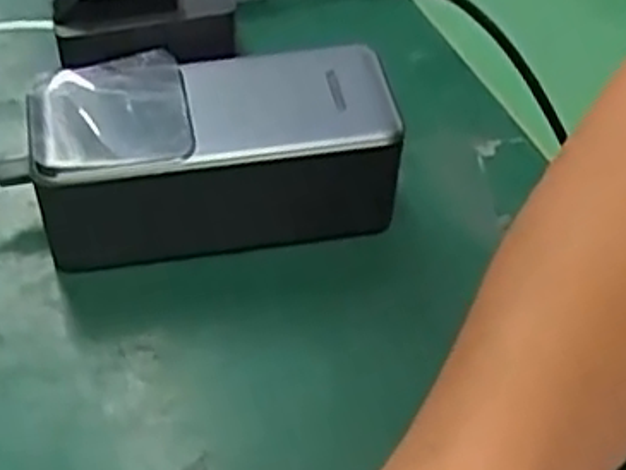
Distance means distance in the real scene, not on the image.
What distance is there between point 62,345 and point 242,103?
106 mm

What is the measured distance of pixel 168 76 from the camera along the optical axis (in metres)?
0.361

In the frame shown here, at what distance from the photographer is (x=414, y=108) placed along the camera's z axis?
17.12 inches

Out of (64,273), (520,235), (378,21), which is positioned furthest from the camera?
(378,21)

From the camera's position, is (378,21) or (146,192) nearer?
(146,192)

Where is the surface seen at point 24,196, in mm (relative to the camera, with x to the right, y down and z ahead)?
(-110, -15, 378)

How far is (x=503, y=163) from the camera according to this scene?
41.3cm

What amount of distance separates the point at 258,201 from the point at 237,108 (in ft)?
0.111

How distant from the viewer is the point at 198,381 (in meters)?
0.340

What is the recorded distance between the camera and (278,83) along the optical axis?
0.360m

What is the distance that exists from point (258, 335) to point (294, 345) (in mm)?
14

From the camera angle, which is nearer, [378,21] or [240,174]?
[240,174]

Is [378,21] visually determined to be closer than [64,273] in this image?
No

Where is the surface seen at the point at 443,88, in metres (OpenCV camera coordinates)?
(0.057, -0.065, 0.449)

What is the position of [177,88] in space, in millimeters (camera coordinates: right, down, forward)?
(-48, -52, 356)

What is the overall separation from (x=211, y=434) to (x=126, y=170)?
93 mm

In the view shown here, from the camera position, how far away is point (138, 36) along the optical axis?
1.353 ft

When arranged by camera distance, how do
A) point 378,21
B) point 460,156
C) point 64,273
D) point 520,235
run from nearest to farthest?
1. point 520,235
2. point 64,273
3. point 460,156
4. point 378,21

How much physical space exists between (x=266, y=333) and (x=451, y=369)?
89 millimetres

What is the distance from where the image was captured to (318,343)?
357 millimetres

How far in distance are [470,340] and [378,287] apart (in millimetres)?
83

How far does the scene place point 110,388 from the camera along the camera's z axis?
13.21 inches

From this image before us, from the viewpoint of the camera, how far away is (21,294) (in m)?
0.357
